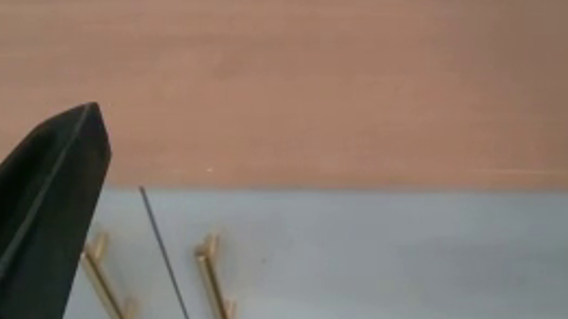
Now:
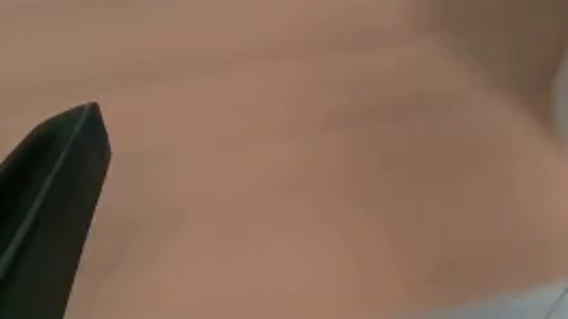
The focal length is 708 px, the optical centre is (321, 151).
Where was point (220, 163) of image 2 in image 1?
[367, 13]
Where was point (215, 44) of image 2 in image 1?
out of view
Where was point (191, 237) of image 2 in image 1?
[323, 65]
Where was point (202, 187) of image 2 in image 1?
[344, 28]
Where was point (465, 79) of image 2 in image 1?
out of view
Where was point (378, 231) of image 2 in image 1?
[527, 97]
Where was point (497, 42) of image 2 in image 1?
out of view
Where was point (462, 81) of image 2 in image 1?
out of view
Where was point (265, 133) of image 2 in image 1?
out of view
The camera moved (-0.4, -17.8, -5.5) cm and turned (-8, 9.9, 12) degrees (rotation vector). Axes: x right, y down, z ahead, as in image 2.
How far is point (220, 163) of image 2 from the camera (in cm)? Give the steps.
Same point in image 1: (367, 13)
Lens distortion: small
With the camera's turn undone = (367, 13) rotated by (8, -9.9, -12) degrees = (203, -88)
Disparity in y = -88 - 163 = -251 px
Pixels from centre = -88 - 151 = -239 px
Depth = (focal length * move down - pixels from centre * move ahead) / disparity = (708 * (-17.8) - (-239) * (-5.5)) / (-251) = (-12602.4 - 1314.5) / (-251) = -13916.9 / (-251) = 55.4 cm
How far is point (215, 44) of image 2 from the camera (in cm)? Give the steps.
Same point in image 1: out of view, so can't triangulate
Depth by eye ~ 62.0 cm
